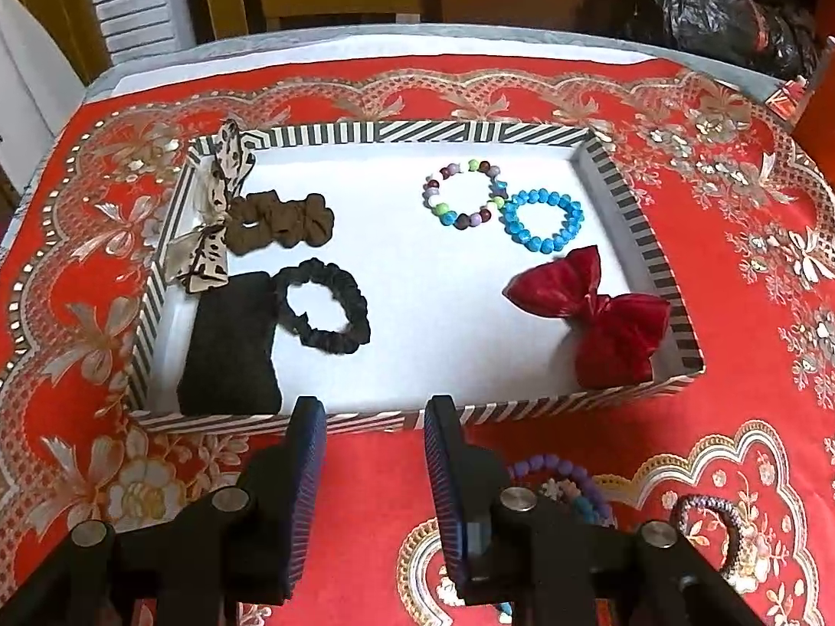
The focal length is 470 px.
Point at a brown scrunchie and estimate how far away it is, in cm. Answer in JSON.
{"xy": [285, 224], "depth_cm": 31.4}
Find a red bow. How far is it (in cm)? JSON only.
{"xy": [599, 319], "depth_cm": 26.5}
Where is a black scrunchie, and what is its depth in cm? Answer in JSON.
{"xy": [323, 304], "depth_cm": 29.5}
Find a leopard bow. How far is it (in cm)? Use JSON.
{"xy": [216, 204], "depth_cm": 32.0}
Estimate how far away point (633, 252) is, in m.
0.307
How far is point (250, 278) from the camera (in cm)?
28.0
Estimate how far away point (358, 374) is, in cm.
26.9
